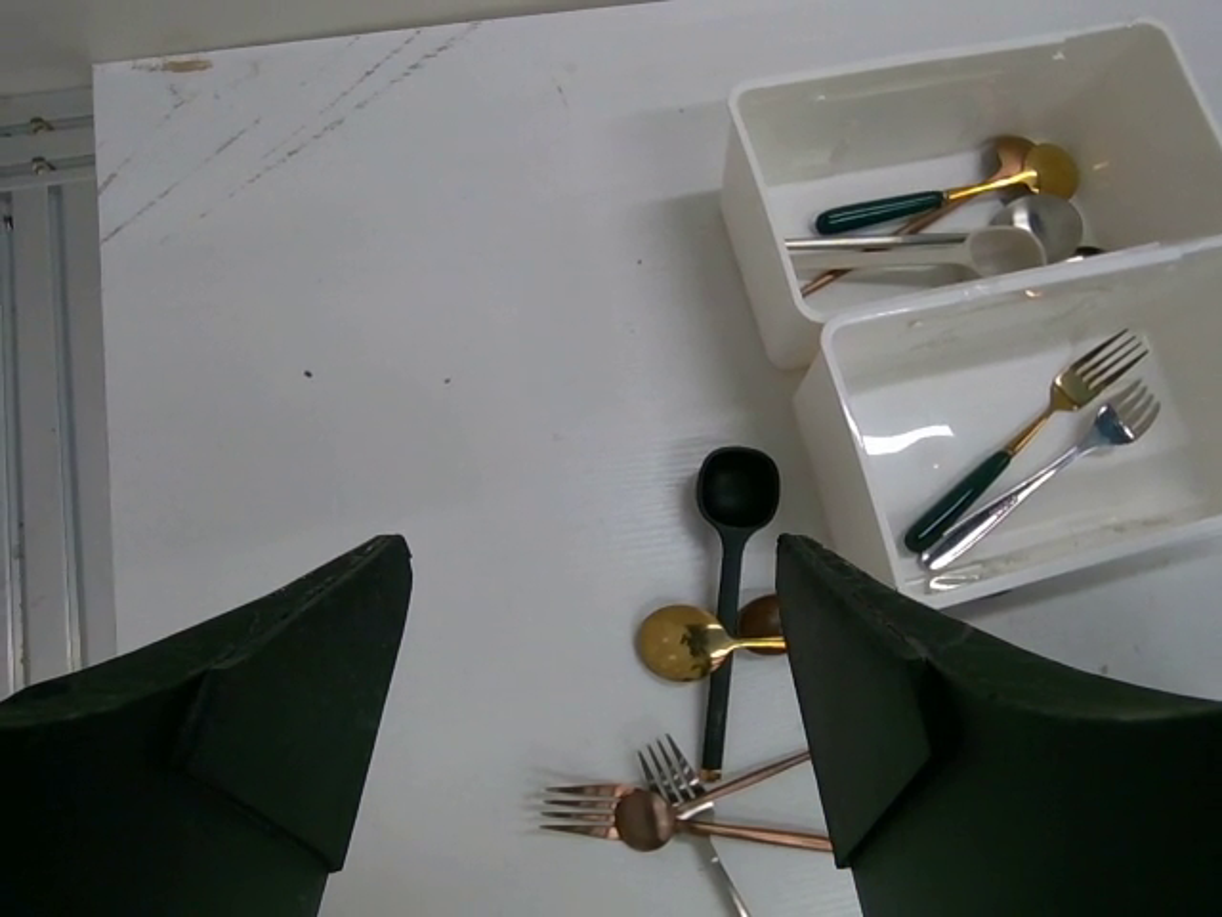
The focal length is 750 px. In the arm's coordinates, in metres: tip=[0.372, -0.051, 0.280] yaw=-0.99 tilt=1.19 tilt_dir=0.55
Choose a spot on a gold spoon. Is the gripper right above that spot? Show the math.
Gold spoon: pixel (684, 640)
Where the gripper would land: (574, 644)
Offset right in the picture ~ 0.058 m
Offset up in the picture ~ 0.001 m
Picture right, in the arm's axes = (cos(yaw), sin(yaw)) = (cos(-0.99), sin(-0.99)) = (0.549, -0.836)
Picture up, in the arm's axes = (-sin(yaw), cos(yaw)) = (0.836, 0.549)
Move = offset right * picture right + offset up * picture up = 0.058 * (0.549, -0.836) + 0.001 * (0.836, 0.549) = (0.033, -0.048) m
Target = tip + move = (0.372, -0.051) + (0.033, -0.048) = (0.405, -0.099) m
Length of the move = sqrt(0.033**2 + (-0.048)**2) = 0.058 m
Lined up (within 0.02 m)? 0.058 >= 0.02, so no
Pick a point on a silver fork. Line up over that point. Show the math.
Silver fork: pixel (1127, 419)
Where the gripper would land: (574, 644)
Offset right in the picture ~ 0.329 m
Offset up in the picture ~ 0.128 m
Picture right, in the arm's axes = (cos(yaw), sin(yaw)) = (cos(-0.99), sin(-0.99)) = (0.549, -0.836)
Picture up, in the arm's axes = (-sin(yaw), cos(yaw)) = (0.836, 0.549)
Move = offset right * picture right + offset up * picture up = 0.329 * (0.549, -0.836) + 0.128 * (0.836, 0.549) = (0.288, -0.205) m
Target = tip + move = (0.372, -0.051) + (0.288, -0.205) = (0.660, -0.256) m
Length of the move = sqrt(0.288**2 + (-0.205)**2) = 0.354 m
Lined up before moving (within 0.02 m)? 0.354 >= 0.02, so no
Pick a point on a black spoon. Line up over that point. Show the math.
Black spoon: pixel (739, 478)
Where the gripper would land: (574, 644)
Offset right in the picture ~ 0.090 m
Offset up in the picture ~ 0.088 m
Picture right, in the arm's axes = (cos(yaw), sin(yaw)) = (cos(-0.99), sin(-0.99)) = (0.549, -0.836)
Picture up, in the arm's axes = (-sin(yaw), cos(yaw)) = (0.836, 0.549)
Move = offset right * picture right + offset up * picture up = 0.090 * (0.549, -0.836) + 0.088 * (0.836, 0.549) = (0.123, -0.027) m
Target = tip + move = (0.372, -0.051) + (0.123, -0.027) = (0.495, -0.078) m
Length of the move = sqrt(0.123**2 + (-0.027)**2) = 0.126 m
Lined up before moving (within 0.02 m)? 0.126 >= 0.02, so no
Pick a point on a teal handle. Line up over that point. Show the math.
Teal handle: pixel (846, 218)
Where the gripper would land: (574, 644)
Offset right in the picture ~ 0.167 m
Offset up in the picture ~ 0.256 m
Picture right, in the arm's axes = (cos(yaw), sin(yaw)) = (cos(-0.99), sin(-0.99)) = (0.549, -0.836)
Picture up, in the arm's axes = (-sin(yaw), cos(yaw)) = (0.836, 0.549)
Move = offset right * picture right + offset up * picture up = 0.167 * (0.549, -0.836) + 0.256 * (0.836, 0.549) = (0.306, 0.001) m
Target = tip + move = (0.372, -0.051) + (0.306, 0.001) = (0.678, -0.050) m
Length of the move = sqrt(0.306**2 + 0.001**2) = 0.306 m
Lined up before moving (within 0.02 m)? 0.306 >= 0.02, so no
